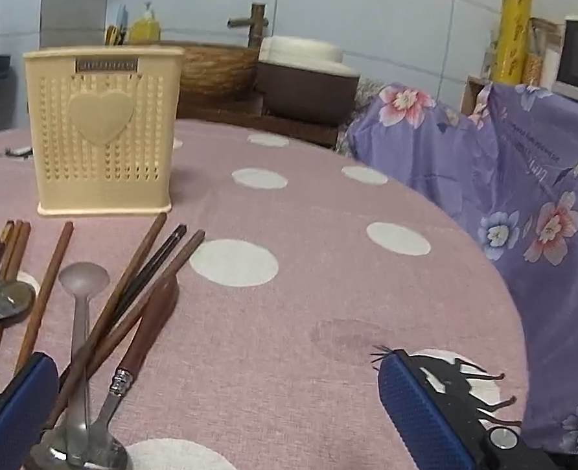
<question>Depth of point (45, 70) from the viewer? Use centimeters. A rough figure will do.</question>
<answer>27 centimeters</answer>
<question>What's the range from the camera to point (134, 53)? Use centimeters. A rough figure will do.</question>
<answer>29 centimeters</answer>
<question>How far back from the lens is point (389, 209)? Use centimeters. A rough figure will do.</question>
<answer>49 centimeters</answer>
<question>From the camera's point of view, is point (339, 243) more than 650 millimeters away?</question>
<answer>No</answer>
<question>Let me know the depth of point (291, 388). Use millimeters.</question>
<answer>213 millimeters</answer>
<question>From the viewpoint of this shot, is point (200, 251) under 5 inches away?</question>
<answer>No</answer>
